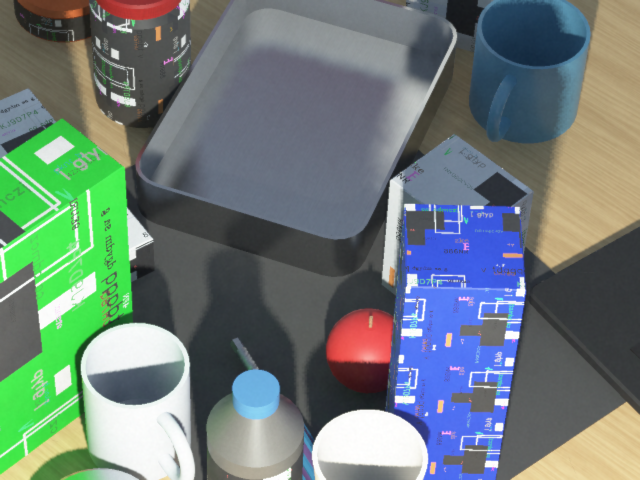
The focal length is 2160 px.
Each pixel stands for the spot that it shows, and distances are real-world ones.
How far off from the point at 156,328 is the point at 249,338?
122 mm

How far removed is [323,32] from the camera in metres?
1.779

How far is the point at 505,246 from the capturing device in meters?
1.342

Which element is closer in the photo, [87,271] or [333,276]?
[87,271]

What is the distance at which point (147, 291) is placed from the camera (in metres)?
1.596

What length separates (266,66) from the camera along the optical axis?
5.745ft

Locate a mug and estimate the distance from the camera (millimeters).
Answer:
(524,89), 1665 millimeters

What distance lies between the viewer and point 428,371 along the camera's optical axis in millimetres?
1382

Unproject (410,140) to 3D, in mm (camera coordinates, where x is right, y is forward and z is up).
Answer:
(70, 1656, 76)

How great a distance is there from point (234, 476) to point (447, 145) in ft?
0.999

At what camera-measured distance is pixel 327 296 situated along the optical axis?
1.598 meters

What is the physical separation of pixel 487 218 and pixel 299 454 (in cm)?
19.9

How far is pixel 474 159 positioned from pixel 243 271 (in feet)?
0.660

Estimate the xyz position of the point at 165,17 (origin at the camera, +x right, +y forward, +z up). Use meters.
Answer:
(-0.116, 1.624, 0.168)

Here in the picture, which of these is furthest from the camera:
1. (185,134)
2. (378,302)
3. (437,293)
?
(185,134)

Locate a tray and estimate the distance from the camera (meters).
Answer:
[297, 128], 1.706 meters

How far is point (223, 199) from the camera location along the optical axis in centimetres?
165.4

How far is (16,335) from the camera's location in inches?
55.04

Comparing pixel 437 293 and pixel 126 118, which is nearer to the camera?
pixel 437 293
